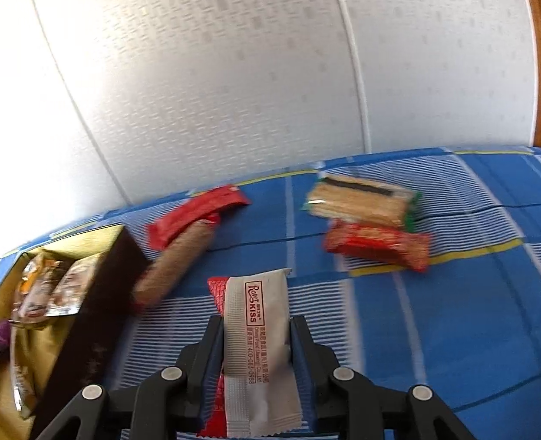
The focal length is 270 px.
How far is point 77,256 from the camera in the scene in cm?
25.1

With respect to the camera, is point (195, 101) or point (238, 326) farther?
point (195, 101)

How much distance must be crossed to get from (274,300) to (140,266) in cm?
16.5

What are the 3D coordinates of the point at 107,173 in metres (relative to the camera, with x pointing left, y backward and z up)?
(0.260, -0.370, 0.081)

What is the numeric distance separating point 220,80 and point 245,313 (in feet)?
0.927

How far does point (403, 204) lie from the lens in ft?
0.594

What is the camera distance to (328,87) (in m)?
0.285

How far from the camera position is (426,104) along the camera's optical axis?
0.278 metres

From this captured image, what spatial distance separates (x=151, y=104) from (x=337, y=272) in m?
0.308

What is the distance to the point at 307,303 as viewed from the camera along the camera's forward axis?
15.7cm

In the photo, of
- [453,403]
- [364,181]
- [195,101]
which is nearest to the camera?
[453,403]

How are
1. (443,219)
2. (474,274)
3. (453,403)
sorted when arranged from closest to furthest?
(453,403), (474,274), (443,219)

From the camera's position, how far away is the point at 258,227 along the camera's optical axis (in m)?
0.231

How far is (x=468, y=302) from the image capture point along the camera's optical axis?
4.64 inches

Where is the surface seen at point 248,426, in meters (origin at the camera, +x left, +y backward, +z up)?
(0.007, -0.076, -0.075)

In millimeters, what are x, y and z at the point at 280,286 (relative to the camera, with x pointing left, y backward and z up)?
(-4, -111, -28)

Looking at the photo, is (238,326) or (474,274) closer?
(238,326)

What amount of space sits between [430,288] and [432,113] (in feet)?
0.850

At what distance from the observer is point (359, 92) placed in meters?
0.284

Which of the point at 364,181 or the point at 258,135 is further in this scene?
the point at 258,135

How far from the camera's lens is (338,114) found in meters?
0.304

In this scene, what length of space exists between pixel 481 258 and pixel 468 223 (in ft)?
0.125

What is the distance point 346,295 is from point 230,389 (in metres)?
0.094
